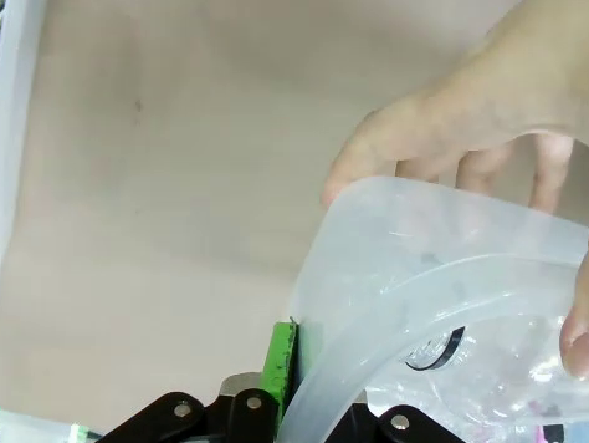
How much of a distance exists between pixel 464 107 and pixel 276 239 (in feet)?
0.891

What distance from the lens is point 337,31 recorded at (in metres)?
0.304

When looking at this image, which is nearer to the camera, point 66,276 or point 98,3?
point 98,3

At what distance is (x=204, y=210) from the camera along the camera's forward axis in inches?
14.30

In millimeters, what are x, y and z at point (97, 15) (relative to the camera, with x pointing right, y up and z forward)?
(-136, 146, 273)

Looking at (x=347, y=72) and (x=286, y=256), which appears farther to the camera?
(x=286, y=256)

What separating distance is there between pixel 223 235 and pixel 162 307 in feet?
0.327

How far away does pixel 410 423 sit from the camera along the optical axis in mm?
99

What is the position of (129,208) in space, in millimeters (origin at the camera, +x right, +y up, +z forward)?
(-134, 12, 352)

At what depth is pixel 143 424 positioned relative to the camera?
0.093 m

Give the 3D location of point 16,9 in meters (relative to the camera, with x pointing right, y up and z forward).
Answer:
(-0.143, 0.114, 0.186)

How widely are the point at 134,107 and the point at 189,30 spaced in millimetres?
70

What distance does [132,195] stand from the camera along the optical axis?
0.347 metres

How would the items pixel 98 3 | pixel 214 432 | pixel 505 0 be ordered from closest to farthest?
pixel 214 432 → pixel 98 3 → pixel 505 0

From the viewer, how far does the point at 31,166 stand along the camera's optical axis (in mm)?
320

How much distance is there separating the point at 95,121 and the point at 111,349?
9.55 inches

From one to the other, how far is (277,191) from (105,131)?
144 mm

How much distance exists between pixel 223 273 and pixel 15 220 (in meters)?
0.194

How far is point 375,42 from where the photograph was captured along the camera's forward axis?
0.311m

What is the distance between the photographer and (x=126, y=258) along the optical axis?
14.79 inches

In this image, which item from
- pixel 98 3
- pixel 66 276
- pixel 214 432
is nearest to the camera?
pixel 214 432

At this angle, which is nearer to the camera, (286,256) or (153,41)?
(153,41)

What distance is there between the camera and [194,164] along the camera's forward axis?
1.121ft
